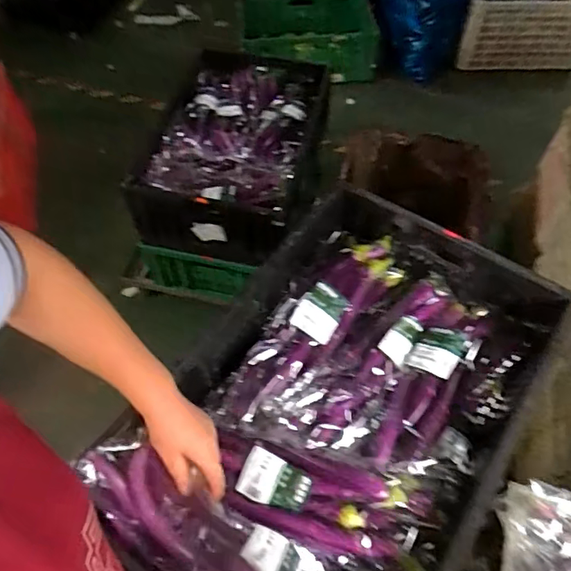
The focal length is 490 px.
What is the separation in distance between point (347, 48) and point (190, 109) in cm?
112.3

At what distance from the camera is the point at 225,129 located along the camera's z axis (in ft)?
4.289

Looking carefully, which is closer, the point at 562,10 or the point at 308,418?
the point at 308,418

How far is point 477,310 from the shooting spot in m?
0.759

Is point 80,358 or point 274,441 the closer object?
point 80,358

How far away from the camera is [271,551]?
51.5cm

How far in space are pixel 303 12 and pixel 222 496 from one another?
7.492 feet

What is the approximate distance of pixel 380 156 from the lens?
5.478 ft

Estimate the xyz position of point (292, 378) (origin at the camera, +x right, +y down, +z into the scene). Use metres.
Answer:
(0.010, 0.131, 0.684)

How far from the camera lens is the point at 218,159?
4.293 ft

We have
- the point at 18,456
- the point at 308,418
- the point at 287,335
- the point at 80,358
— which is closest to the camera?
the point at 18,456

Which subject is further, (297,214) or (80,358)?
(297,214)

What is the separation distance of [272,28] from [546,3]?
4.268 ft

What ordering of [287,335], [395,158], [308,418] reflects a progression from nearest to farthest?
[308,418], [287,335], [395,158]

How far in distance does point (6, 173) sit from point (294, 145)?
48.52 inches

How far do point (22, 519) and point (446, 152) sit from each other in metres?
1.576

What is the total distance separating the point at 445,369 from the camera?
0.656 m

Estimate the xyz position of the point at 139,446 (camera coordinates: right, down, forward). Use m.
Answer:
(-0.168, 0.186, 0.562)

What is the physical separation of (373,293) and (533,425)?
56.1cm

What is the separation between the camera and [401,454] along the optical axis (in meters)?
0.586

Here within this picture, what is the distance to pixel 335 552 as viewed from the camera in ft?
1.788

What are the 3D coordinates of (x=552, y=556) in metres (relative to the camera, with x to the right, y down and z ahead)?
(0.255, 0.259, 0.458)

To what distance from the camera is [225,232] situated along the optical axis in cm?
125.6
